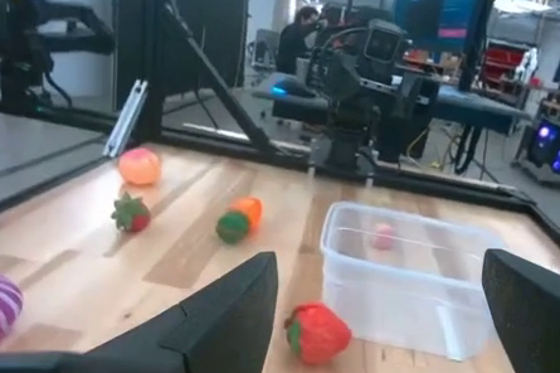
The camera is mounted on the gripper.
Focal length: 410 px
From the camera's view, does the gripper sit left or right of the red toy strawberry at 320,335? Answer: right
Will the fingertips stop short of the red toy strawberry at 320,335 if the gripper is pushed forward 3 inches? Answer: yes
